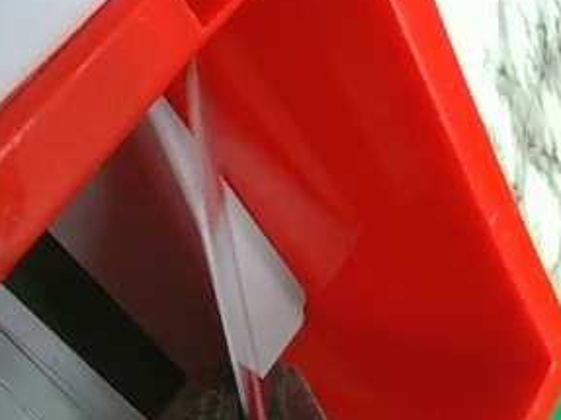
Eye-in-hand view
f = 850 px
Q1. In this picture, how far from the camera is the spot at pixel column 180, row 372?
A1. The depth is 17.9 centimetres.

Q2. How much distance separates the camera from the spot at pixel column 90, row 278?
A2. The depth is 16.3 centimetres.

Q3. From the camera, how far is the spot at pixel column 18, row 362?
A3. Roughly 15.5 centimetres.

